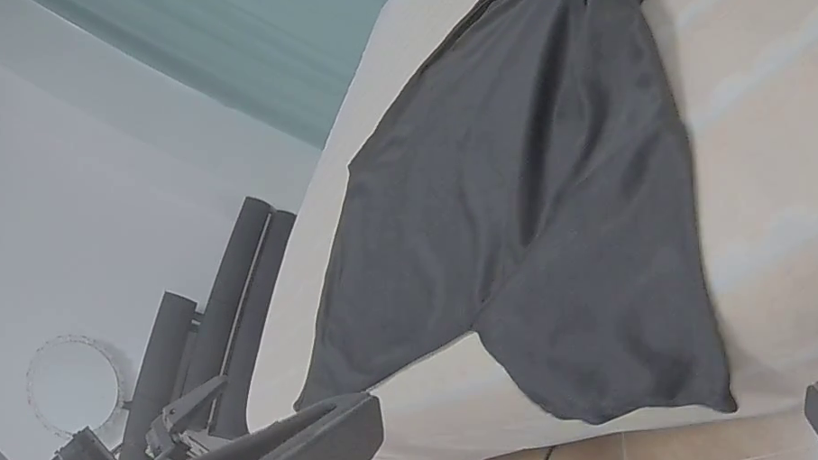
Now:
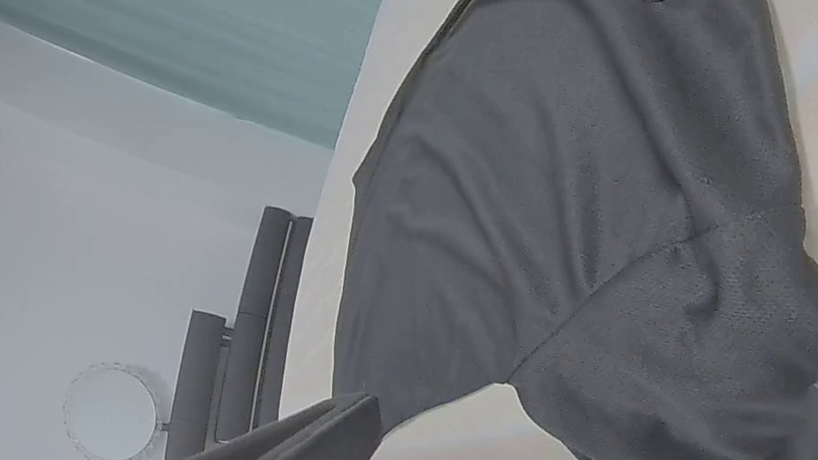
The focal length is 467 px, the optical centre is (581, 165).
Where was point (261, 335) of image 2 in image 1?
[231, 322]
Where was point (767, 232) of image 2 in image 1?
[674, 221]
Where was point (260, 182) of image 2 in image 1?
[242, 171]
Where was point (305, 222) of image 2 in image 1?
[285, 216]
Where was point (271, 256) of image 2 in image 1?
[246, 247]
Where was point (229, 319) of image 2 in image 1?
[200, 304]
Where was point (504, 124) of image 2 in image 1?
[491, 134]
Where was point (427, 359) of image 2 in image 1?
[408, 327]
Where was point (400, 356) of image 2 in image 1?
[382, 327]
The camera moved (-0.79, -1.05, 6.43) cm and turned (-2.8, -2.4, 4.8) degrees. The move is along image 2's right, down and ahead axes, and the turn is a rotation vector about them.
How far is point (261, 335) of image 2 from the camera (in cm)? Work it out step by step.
In image 1: (231, 322)
Lens distortion: too large to triangulate
Depth ≈ 189.3 cm
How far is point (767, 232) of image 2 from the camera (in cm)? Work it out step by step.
In image 1: (674, 221)
Lens distortion: too large to triangulate
Depth ≈ 14.7 cm
